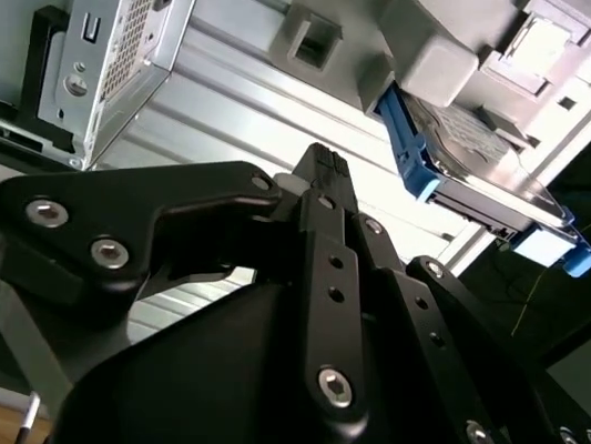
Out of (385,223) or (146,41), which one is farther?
(385,223)

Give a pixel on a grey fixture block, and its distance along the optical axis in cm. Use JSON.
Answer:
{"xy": [429, 49], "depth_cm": 19.3}

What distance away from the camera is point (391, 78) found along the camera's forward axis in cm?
30.3

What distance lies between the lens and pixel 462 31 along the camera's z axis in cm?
31.7

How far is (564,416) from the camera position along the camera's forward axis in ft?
0.282

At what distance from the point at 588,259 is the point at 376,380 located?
0.213 metres

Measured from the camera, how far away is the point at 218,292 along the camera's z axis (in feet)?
1.647

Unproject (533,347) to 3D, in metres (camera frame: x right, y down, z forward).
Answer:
(0.969, 0.511, 1.792)

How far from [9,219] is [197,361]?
0.122 ft

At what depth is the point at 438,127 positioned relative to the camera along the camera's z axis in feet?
0.864

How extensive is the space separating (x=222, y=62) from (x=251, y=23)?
0.127ft

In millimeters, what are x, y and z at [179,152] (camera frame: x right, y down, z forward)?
(-105, -63, 395)

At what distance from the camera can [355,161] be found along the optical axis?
1.294 feet

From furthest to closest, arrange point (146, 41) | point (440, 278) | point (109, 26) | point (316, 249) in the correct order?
point (146, 41)
point (109, 26)
point (440, 278)
point (316, 249)

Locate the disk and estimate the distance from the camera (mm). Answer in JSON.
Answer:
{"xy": [474, 165], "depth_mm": 241}

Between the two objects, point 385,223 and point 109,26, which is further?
point 385,223

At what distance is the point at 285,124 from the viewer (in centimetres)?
37.5

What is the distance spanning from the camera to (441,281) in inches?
4.59

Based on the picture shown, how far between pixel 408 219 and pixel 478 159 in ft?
0.595
